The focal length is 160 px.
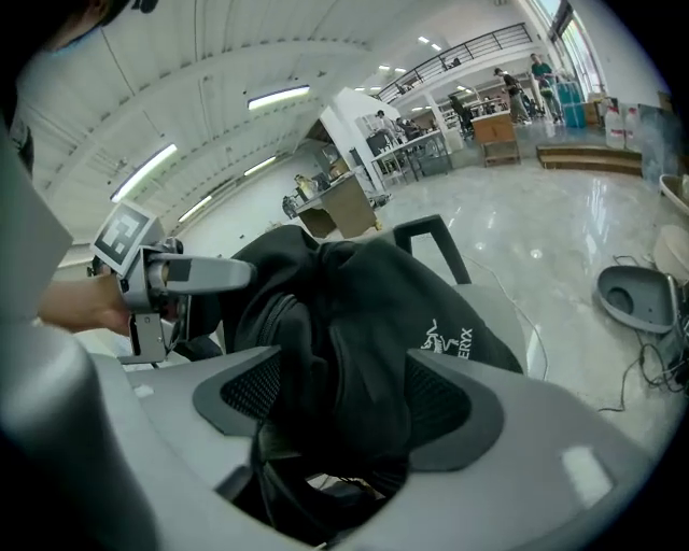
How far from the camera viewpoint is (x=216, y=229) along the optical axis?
4588mm

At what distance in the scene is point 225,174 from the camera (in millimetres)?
3771

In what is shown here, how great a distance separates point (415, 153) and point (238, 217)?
17.443ft

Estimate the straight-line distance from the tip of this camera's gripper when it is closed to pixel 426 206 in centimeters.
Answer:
215.2

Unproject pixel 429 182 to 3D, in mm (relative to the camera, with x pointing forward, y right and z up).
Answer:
(2406, 1531, 1496)

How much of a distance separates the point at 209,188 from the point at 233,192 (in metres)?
0.816

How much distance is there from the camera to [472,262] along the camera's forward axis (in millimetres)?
854

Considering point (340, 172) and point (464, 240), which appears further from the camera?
point (340, 172)

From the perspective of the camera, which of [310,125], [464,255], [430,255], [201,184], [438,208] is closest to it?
[464,255]

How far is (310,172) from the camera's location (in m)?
5.230

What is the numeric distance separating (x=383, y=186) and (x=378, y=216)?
1759 mm

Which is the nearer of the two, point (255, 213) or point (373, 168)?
point (373, 168)

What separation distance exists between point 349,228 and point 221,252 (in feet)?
17.244

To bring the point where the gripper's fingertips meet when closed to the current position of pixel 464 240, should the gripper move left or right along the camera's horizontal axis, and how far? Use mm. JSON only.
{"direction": "right", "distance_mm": 931}

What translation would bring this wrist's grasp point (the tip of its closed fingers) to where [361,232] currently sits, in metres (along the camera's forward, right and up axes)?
(1.500, 0.221, 0.420)

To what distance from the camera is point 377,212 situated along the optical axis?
251.5 cm

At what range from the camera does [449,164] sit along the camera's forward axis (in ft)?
7.469

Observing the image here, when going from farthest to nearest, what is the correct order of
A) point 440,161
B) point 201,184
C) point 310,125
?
point 310,125, point 201,184, point 440,161

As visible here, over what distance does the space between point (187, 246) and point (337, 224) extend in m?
5.832

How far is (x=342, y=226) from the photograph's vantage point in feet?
4.920

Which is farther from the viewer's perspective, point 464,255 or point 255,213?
point 255,213

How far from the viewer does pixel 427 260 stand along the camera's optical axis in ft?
3.598

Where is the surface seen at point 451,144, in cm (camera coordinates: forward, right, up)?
(220.0, 204.5, 228.5)

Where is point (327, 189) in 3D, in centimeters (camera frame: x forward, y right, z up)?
(135.6, -10.6, 70.3)

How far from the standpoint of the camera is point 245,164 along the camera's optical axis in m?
3.987

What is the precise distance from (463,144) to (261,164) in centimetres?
536.6
